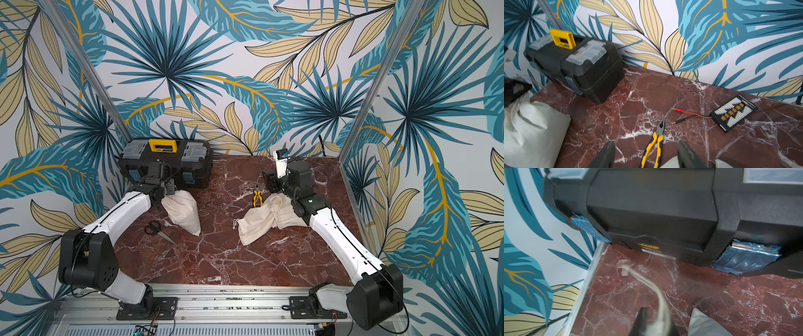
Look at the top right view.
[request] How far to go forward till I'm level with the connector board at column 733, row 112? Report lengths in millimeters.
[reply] Approx. 238mm.
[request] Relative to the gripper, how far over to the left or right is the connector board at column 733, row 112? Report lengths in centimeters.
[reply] Right by 28.8cm.
